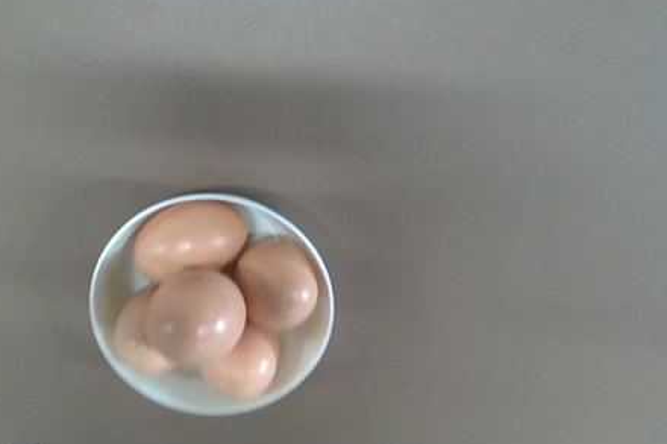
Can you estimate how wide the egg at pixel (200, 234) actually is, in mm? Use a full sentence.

The egg at pixel (200, 234) has a width of 31 mm.

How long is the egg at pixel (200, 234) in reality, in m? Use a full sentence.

The longest measurement of the egg at pixel (200, 234) is around 0.054 m.

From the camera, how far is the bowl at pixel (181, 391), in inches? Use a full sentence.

The distance between the lens and the bowl at pixel (181, 391) is 12.2 in.

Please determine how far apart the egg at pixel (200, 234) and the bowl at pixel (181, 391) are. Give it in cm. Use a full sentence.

Measured in 3D, the distance from the egg at pixel (200, 234) to the bowl at pixel (181, 391) is 8.8 cm.

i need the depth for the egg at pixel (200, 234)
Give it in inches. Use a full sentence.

The egg at pixel (200, 234) has a depth from the camera of 11.1 in.

